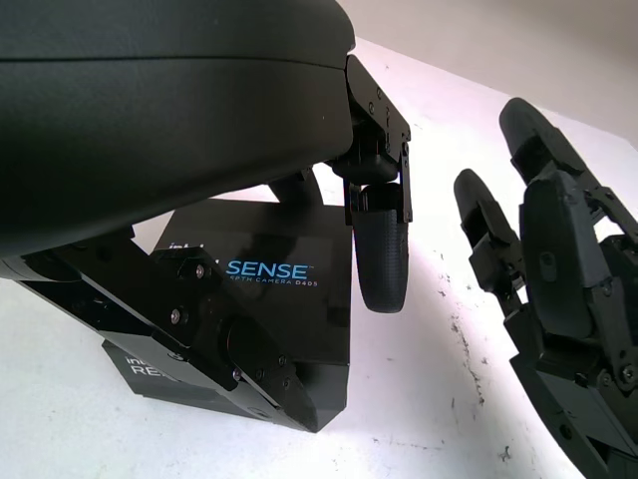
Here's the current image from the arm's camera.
Which one is closer to the lens, the point at (x=356, y=454) or the point at (x=119, y=427), in this image?
=> point at (x=119, y=427)
Which one is closer to the lens, the point at (x=12, y=291) or the point at (x=622, y=127), in this image?
=> point at (x=12, y=291)
Which one is closer to the lens, the point at (x=453, y=51) or the point at (x=404, y=448), in this image?
=> point at (x=404, y=448)
Give me the direct distance from the point at (x=119, y=427) to the point at (x=415, y=327). Answer in inches.
=> 6.8
Tell me the distance between the camera and the point at (x=415, y=327). Answer in inches.
=> 10.0
Please give distance of the point at (x=453, y=51) from the point at (x=622, y=127). Answer in inches.
=> 13.6
How distant is the point at (x=404, y=448) from the point at (x=356, y=454) in inches?
=> 1.1
